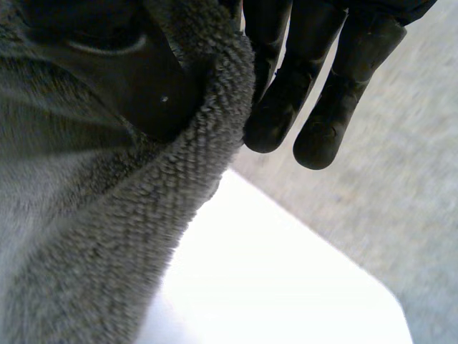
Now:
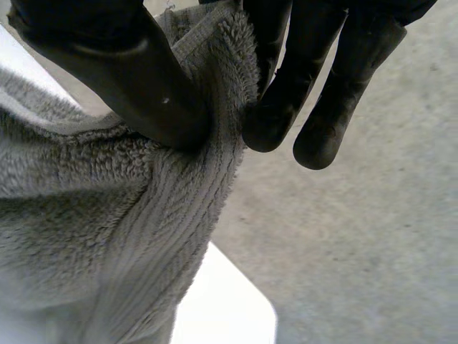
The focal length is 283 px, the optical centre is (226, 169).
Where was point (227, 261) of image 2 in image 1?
[329, 249]
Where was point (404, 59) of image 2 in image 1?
out of view
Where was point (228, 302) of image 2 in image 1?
[348, 293]
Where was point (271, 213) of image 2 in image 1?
[376, 187]
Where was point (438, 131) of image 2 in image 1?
out of view
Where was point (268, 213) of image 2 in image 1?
[371, 188]
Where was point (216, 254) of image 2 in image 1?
[316, 241]
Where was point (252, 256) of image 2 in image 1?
[358, 239]
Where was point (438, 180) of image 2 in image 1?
out of view
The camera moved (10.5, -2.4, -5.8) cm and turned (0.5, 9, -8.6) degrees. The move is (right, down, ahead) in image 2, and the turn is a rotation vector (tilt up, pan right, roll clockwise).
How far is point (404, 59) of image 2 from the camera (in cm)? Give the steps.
Same point in image 1: out of view, so can't triangulate
Depth by eye ≈ 60.1 cm
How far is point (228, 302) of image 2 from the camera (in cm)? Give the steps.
Same point in image 1: (348, 293)
Lens distortion: small
Corrected for the turn = (348, 293) rotated by (-0.5, -9, 8.6) degrees = (280, 303)
Parallax in x = 280 − 228 = 52 px
Pixels from centre = 280 − 226 = 54 px
Depth = (focal length × move right − pixels from centre × move ahead) / parallax = (283 × 10.5 − 54 × (-5.8)) / 52 = (2971.5 − (-313.2)) / 52 = 3284.7 / 52 = 63.2 cm
